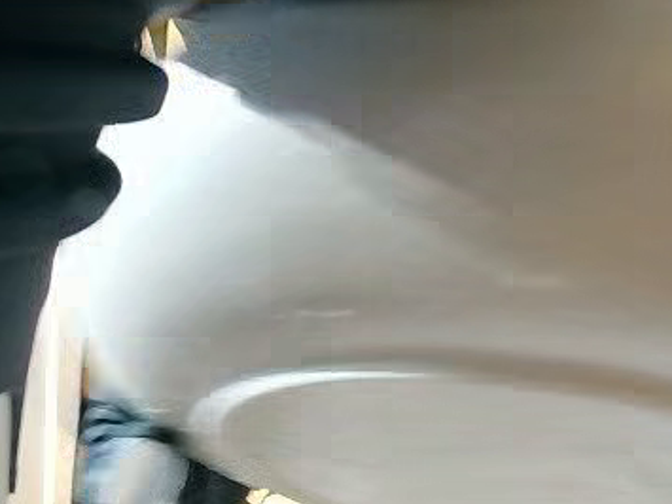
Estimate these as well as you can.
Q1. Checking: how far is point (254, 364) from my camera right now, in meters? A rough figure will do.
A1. 0.11 meters or so.

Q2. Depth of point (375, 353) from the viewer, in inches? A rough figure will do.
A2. 4 inches.

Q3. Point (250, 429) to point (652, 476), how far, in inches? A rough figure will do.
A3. Just about 3 inches.

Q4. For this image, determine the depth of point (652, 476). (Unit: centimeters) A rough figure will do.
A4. Roughly 12 centimeters.

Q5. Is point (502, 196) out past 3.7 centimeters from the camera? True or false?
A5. true

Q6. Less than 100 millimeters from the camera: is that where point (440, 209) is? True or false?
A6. true

